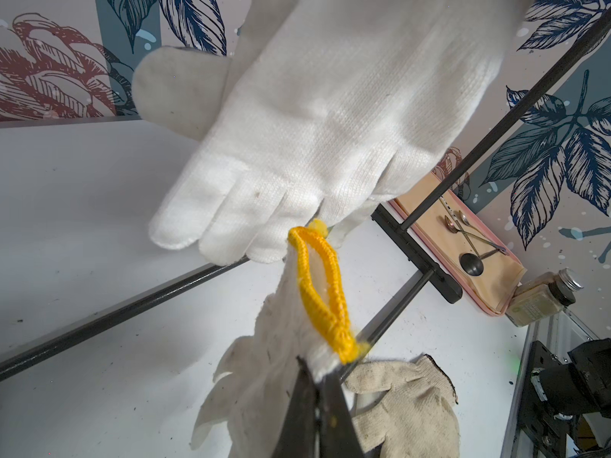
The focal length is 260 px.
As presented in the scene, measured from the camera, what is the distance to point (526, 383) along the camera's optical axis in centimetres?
43.1

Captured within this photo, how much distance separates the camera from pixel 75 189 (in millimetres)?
335

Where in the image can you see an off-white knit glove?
(266, 357)

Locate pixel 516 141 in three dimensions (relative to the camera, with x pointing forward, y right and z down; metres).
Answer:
(0.601, 0.510, -0.199)

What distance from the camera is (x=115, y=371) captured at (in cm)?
24.9

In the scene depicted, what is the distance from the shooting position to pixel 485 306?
0.496 meters

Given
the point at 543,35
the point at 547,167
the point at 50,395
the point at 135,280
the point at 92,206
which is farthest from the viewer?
the point at 547,167

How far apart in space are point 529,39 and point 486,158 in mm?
243

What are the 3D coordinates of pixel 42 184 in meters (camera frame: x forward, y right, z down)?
(0.323, -0.321, -0.051)

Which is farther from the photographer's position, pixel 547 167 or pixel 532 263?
pixel 532 263

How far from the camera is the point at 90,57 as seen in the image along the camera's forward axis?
1.284 feet

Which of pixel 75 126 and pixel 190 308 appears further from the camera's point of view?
pixel 75 126

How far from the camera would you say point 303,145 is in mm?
141

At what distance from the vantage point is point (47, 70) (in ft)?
1.218

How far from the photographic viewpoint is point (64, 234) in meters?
0.300

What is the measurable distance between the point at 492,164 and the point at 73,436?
0.860 meters

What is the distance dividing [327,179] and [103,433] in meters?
0.271

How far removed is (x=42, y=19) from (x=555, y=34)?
2.871 feet
